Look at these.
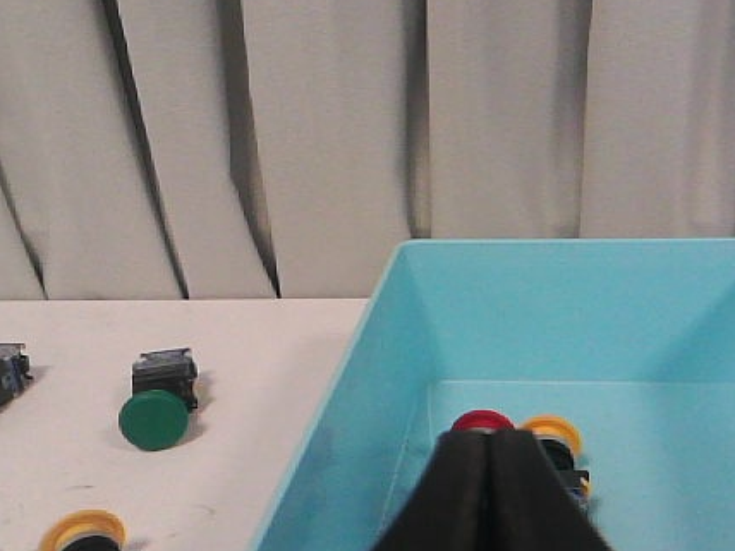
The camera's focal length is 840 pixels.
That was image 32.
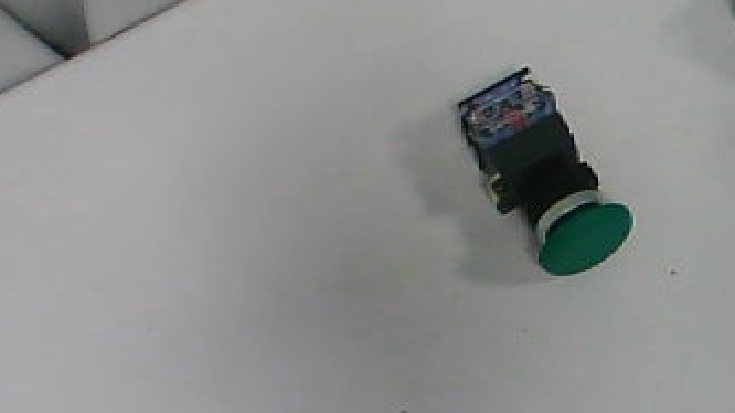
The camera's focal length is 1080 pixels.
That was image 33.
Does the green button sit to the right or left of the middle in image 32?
left
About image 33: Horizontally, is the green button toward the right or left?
right
